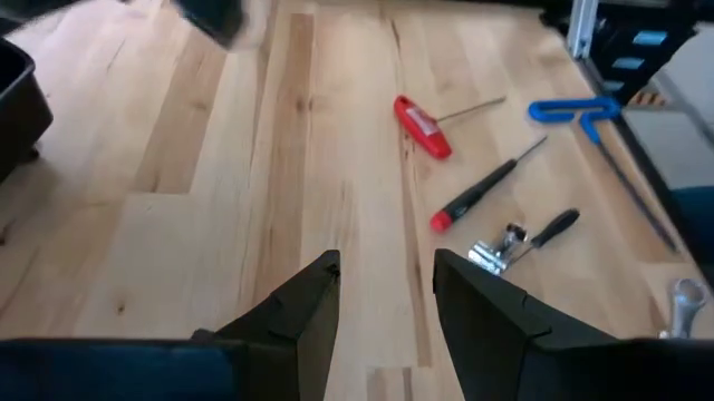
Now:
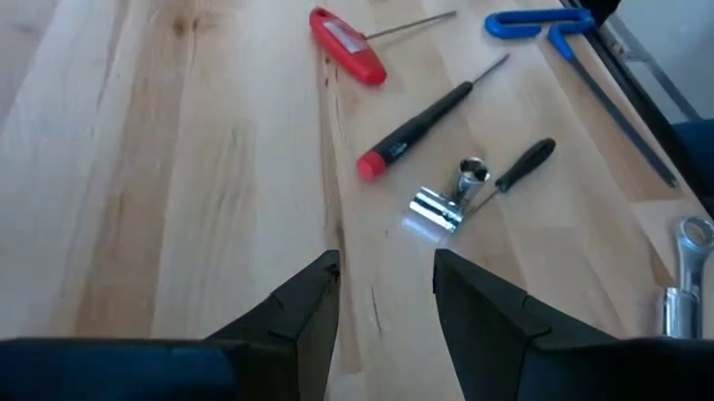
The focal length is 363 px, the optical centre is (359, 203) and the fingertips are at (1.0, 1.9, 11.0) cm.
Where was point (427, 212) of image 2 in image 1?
[481, 260]
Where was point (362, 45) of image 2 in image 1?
[434, 128]
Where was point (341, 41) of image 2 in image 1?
[420, 125]
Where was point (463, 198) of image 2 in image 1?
[507, 251]
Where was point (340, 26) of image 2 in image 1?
[418, 112]
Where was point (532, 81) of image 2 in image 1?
[564, 160]
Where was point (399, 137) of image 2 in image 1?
[462, 201]
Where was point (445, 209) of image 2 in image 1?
[494, 259]
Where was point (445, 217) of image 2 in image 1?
[494, 265]
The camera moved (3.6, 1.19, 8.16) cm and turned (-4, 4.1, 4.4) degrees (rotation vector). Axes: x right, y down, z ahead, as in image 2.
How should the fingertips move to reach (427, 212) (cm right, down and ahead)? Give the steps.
Match in image 1: (481, 260)
Lens distortion: small
Without the rotation = (481, 260) rotated by (4, -4.1, -4.4) degrees = (455, 225)
Shift in x = 455 - 427 = 28 px
Pixels from centre = 455 - 359 = 96 px
Depth = (focal length * move right - pixels from centre * move ahead) / shift = (363 * 3.6 - 96 * 8.16) / 28 = (1306.8 - 783.36) / 28 = 523.44 / 28 = 18.7 cm
Right of the camera = (x - centre x) * depth / focal length = (427 - 359) * 18.7 / 363 = 3.5 cm
Down from the camera = (y - centre y) * depth / focal length = (212 - 203) * 18.7 / 363 = 0.5 cm
From the fingertips = (right, down, depth) - fingertips = (3.5, 0.5, 18.7) - (1.0, 1.9, 11.0) = (2.5, -1.4, 7.7) cm
Between the fingers? no
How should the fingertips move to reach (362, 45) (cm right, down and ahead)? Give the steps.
Match in image 1: (434, 128)
Lens distortion: small
Without the rotation = (434, 128) rotated by (4, -4.1, -4.4) degrees = (401, 98)
Shift in y = 98 - 45 = 53 px
Pixels from centre = 98 - 203 = -105 px
Depth = (focal length * move down - pixels from centre * move ahead) / shift = (363 * 1.19 - (-105) * 8.16) / 53 = (431.97 - (-856.8)) / 53 = 1288.77 / 53 = 24.3 cm
Right of the camera = (x - centre x) * depth / focal length = (362 - 359) * 24.3 / 363 = 0.2 cm
Down from the camera = (y - centre y) * depth / focal length = (45 - 203) * 24.3 / 363 = -10.6 cm
From the fingertips = (right, down, depth) - fingertips = (0.2, -10.6, 24.3) - (1.0, 1.9, 11.0) = (-0.8, -12.5, 13.3) cm
Between the fingers? no
